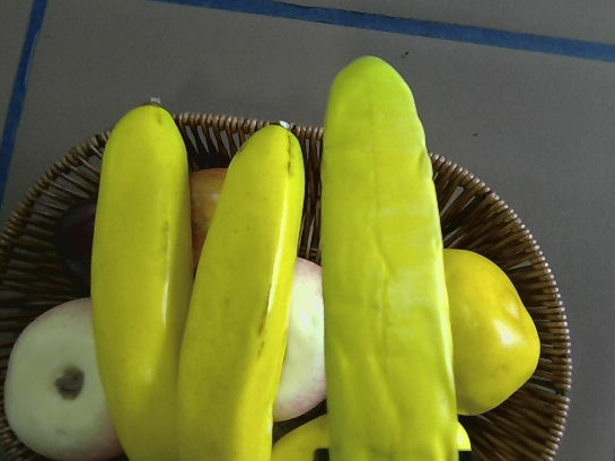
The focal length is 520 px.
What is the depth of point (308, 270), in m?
0.254
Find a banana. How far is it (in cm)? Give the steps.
Location: (142, 277)
Opposite edges: (91, 288), (191, 288)
Apparent span = 191 - 91 = 100 px
Real span ≈ 4.1 cm
Depth = focal length × real span / apparent span = 520 × 4.1 / 100 = 21.3 cm
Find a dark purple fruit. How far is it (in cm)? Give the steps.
Location: (75, 229)
Opposite edges: (70, 277), (76, 205)
Apparent span = √((76 - 70)² + (277 - 205)²) = 72 px
Real span ≈ 3.8 cm
Depth = focal length × real span / apparent span = 520 × 3.8 / 72 = 27.4 cm
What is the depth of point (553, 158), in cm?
30.8
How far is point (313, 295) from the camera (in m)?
0.242
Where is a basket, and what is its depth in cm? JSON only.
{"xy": [516, 437], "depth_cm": 26.9}
